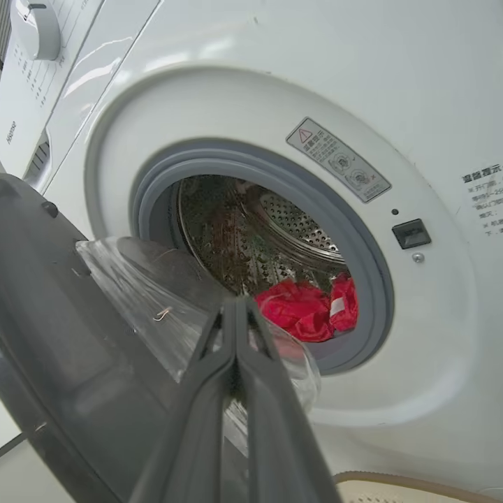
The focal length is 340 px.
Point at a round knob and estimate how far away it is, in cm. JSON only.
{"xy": [33, 18], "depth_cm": 28.6}
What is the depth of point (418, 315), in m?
0.303
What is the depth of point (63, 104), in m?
0.362
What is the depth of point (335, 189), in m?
0.268
